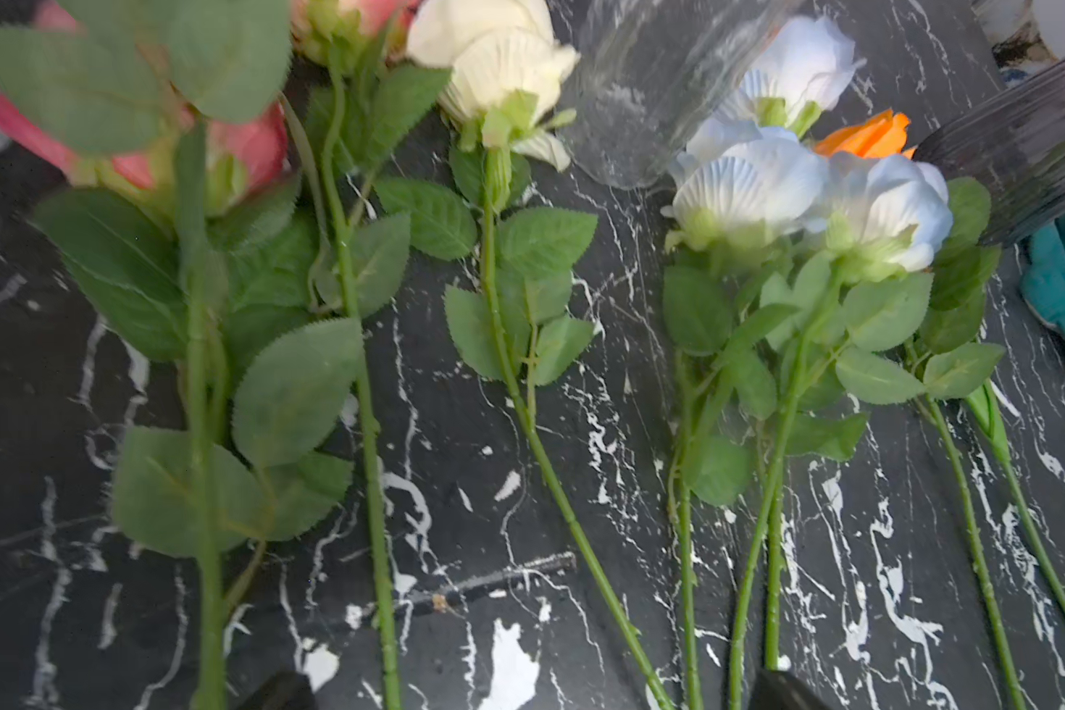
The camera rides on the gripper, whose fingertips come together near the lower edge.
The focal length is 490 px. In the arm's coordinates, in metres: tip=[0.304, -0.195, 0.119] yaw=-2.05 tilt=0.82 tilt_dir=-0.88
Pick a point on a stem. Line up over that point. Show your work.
Stem: pixel (487, 246)
Where the gripper would land: (432, 631)
Gap right in the picture ≈ 0.014 m
Gap up in the picture ≈ 0.156 m
Picture right, in the arm's axes = (cos(yaw), sin(yaw)) = (cos(-2.05), sin(-2.05)) = (-0.461, -0.887)
Picture up, in the arm's axes = (-sin(yaw), cos(yaw)) = (0.887, -0.461)
Move = gap right · picture right + gap up · picture up = 0.014 · (-0.461, -0.887) + 0.156 · (0.887, -0.461) = (0.132, -0.084) m
Goal = tip + move = (0.304, -0.195) + (0.132, -0.084) = (0.436, -0.279) m
Length of the move = √(0.132² + (-0.084)²) = 0.156 m
Lined up to begin with (within 0.02 m)? 0.156 ≥ 0.02, so no
